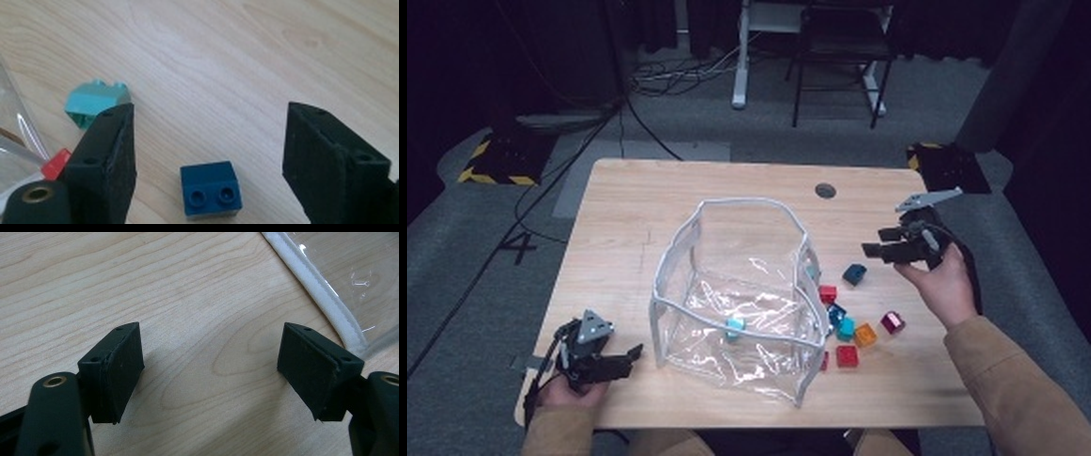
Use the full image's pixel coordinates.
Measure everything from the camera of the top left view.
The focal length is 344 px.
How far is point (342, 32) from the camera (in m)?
0.265
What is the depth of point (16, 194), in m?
0.066
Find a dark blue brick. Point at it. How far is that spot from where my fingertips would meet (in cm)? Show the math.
Where the fingertips would meet: pixel (207, 124), depth ~ 11.2 cm
Dark blue brick: pixel (210, 190), depth ~ 19.1 cm
Forward = object depth - fingertip depth = 19.1 - 11.2 = 7.9 cm
Right of the fingertips ~ 0.8 cm
Down from the fingertips ~ 4.1 cm
Straight-line distance = sqrt(forward**2 + right**2 + down**2) = sqrt(7.9**2 + 0.8**2 + 4.1**2) = 8.9 cm
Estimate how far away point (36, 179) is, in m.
0.220
